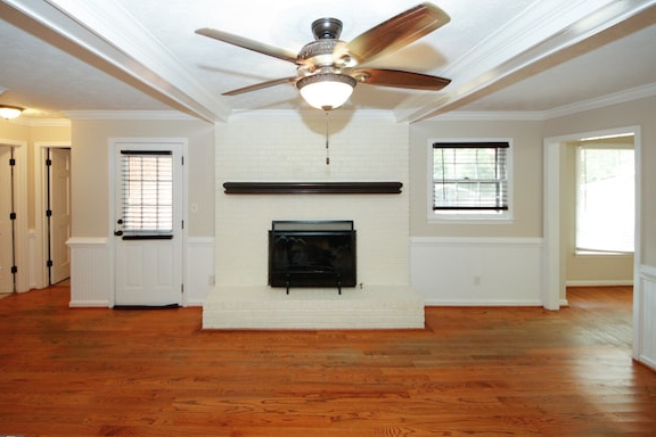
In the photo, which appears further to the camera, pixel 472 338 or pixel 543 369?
pixel 472 338

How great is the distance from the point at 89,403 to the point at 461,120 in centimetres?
446

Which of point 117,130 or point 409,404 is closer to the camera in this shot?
point 409,404

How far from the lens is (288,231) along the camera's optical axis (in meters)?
4.00

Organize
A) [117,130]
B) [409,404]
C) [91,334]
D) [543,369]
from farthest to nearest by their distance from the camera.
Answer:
1. [117,130]
2. [91,334]
3. [543,369]
4. [409,404]

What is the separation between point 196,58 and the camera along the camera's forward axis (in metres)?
2.37

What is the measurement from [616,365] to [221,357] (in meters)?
3.27

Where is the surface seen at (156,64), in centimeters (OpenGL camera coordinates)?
(-110, 98, -219)

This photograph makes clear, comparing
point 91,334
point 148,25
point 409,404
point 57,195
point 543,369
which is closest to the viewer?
point 148,25

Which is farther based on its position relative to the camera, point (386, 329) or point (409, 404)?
point (386, 329)

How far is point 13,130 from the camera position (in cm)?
435

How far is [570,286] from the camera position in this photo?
528 centimetres

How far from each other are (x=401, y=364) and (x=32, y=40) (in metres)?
3.42

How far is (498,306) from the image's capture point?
4.35 m

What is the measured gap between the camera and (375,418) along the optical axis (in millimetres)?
2236

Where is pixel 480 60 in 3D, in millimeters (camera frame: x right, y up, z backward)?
(990, 1032, -2328)

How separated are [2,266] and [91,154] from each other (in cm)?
213

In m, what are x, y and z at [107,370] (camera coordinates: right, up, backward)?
(-1.74, -1.20, -2.71)

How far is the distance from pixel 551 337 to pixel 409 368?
1640 millimetres

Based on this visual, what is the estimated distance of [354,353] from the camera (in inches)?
122

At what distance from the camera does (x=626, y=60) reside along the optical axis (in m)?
2.49

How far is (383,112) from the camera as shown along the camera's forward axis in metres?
4.09

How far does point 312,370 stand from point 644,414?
7.22 ft
